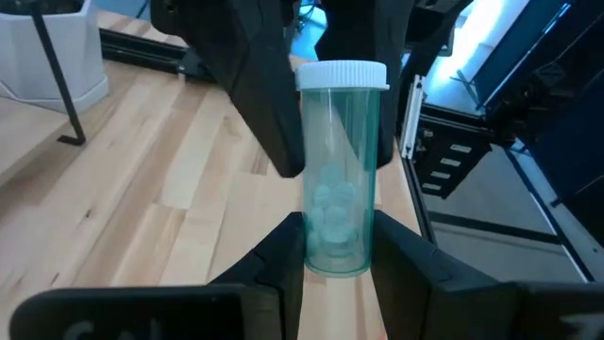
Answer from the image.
The separation between the fingertips and the cap at x=342, y=77 measures 5.3 cm.
Along the camera's viewing axis, the teal medicine bottle at x=336, y=179 is 8.9 cm out.
Judging by the wrist camera, the tool tip reaches alignment with the teal medicine bottle at x=336, y=179 by moving up.
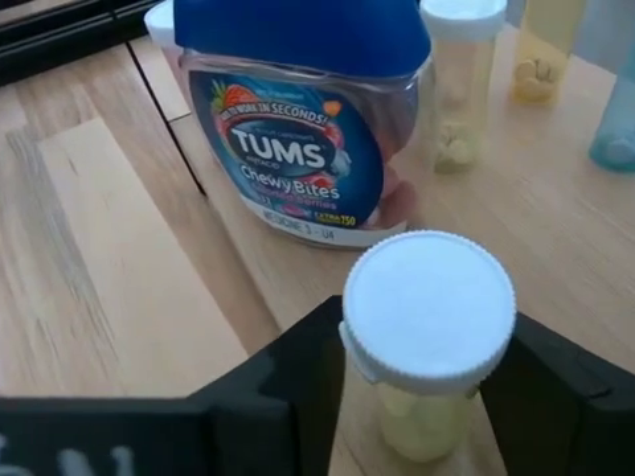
The separation between the fingertips and the big blue bottle at x=304, y=119 measures 5.6 cm.
Along the camera's viewing axis, the white cap at x=427, y=311 is 7.1 cm out.
Judging by the wrist camera, the tool tip reaches alignment with the white cap at x=427, y=311 by moving up.
